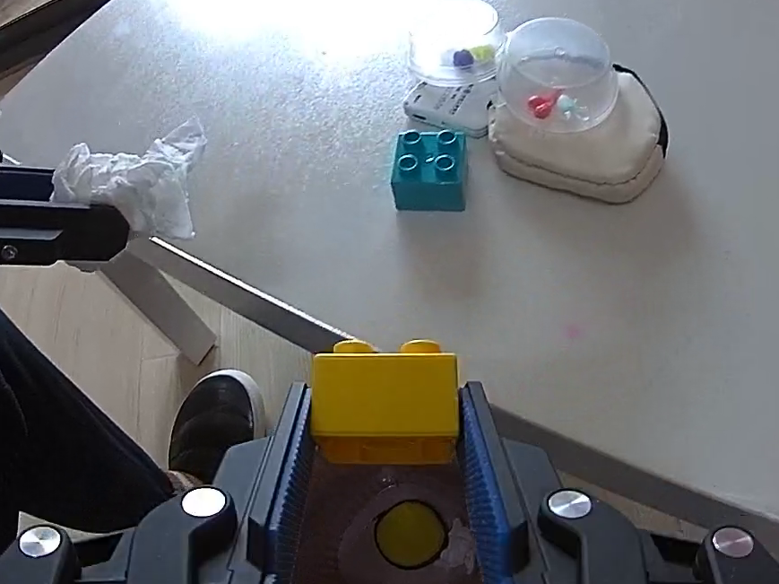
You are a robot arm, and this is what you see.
As the camera sees it, how much left or right, up or down, and forward or back does the yellow toy brick at (379, 405) need to travel to get to the tissue at (145, 187)? -> left by 71 millimetres; up by 53 millimetres; forward by 40 millimetres
Is the gripper opening of 10 millimetres wide enough to fit around the yellow toy brick at (379, 405)? -> nope
